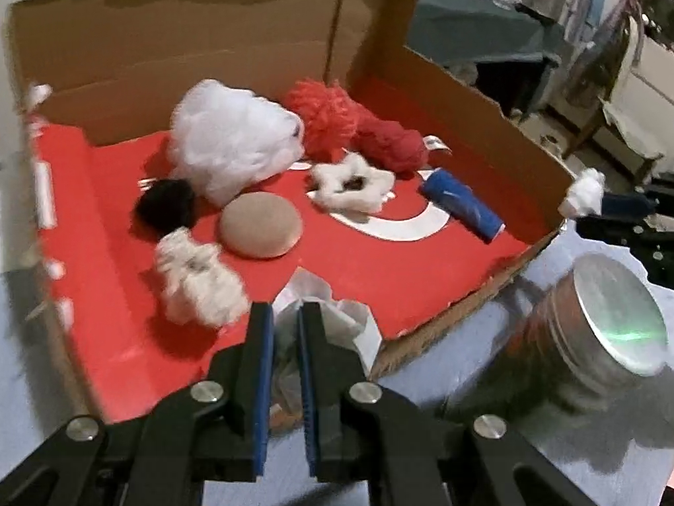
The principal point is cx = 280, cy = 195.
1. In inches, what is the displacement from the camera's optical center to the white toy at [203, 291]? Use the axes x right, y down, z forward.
[-1.4, 1.4, 7.0]
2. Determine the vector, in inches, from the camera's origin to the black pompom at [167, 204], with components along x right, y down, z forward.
[-2.8, -0.2, 9.6]
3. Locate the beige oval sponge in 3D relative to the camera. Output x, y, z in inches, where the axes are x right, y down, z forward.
[-0.6, 0.4, 10.3]
